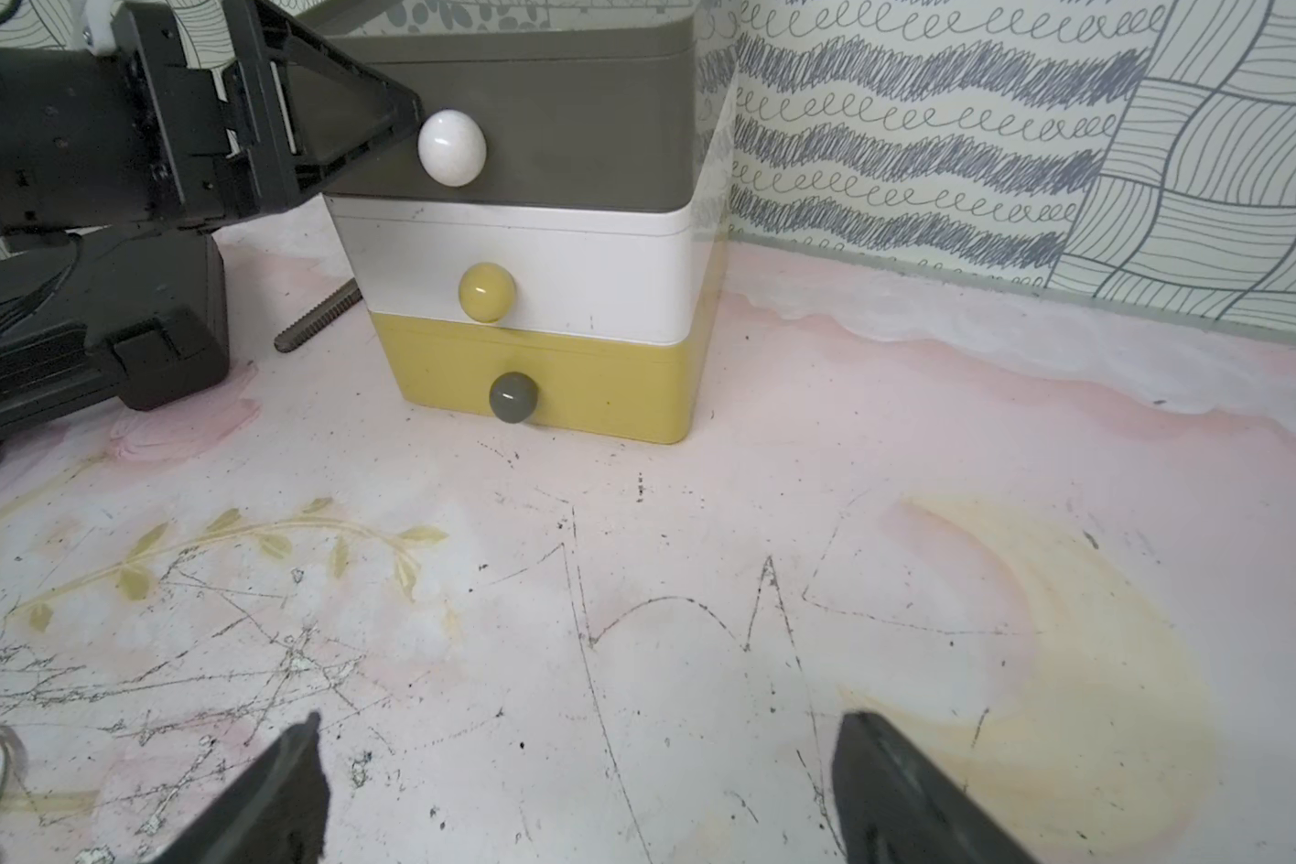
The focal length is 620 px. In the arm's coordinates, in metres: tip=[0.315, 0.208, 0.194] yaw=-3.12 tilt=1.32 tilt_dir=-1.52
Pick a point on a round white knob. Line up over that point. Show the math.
Round white knob: pixel (453, 145)
Going straight down, the gripper lands: below the image
Error right in the image ~ -0.054 m
Error up in the image ~ 0.219 m
Image right, in the arm's axes = (cos(yaw), sin(yaw)) = (cos(-3.12), sin(-3.12)) = (-1.000, -0.022)
Image up, in the arm's axes = (-sin(yaw), cos(yaw)) = (0.022, -1.000)
Move = error right * image right + error up * image up = -0.054 * (-1.000, -0.022) + 0.219 * (0.022, -1.000) = (0.059, -0.218) m
Target = tip + move = (0.315, 0.208) + (0.059, -0.218) = (0.374, -0.010) m
Distance to move = sqrt(0.059**2 + (-0.218)**2) = 0.226 m
Lined up before moving (within 0.02 m)? 0.226 >= 0.02, so no
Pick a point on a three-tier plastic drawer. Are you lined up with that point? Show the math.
Three-tier plastic drawer: pixel (591, 280)
Going straight down, the gripper lands: below the image
Error right in the image ~ -0.002 m
Error up in the image ~ 0.228 m
Image right, in the arm's axes = (cos(yaw), sin(yaw)) = (cos(-3.12), sin(-3.12)) = (-1.000, -0.022)
Image up, in the arm's axes = (-sin(yaw), cos(yaw)) = (0.022, -1.000)
Move = error right * image right + error up * image up = -0.002 * (-1.000, -0.022) + 0.228 * (0.022, -1.000) = (0.007, -0.228) m
Target = tip + move = (0.315, 0.208) + (0.007, -0.228) = (0.322, -0.020) m
Distance to move = sqrt(0.007**2 + (-0.228)**2) = 0.228 m
Lined up (within 0.02 m)? 0.228 >= 0.02, so no
